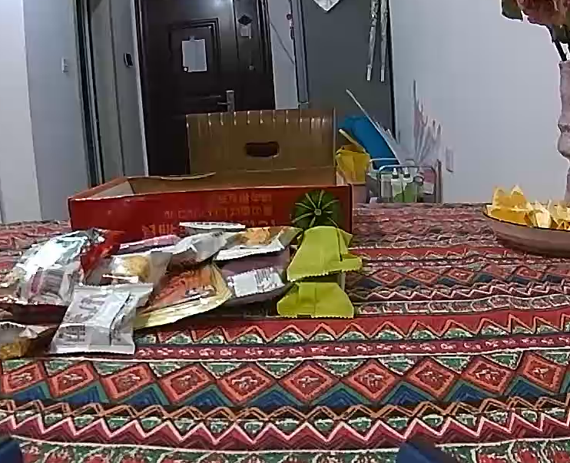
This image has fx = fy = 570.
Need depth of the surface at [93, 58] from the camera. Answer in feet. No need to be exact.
13 ft
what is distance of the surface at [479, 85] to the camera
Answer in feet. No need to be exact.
6 ft
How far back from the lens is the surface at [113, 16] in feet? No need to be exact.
14 ft
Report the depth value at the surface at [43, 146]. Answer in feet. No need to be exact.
10 ft
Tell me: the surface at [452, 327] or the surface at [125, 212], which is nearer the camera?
The surface at [452, 327]
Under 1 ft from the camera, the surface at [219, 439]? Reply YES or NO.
YES
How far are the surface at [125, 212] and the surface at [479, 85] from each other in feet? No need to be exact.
5 ft
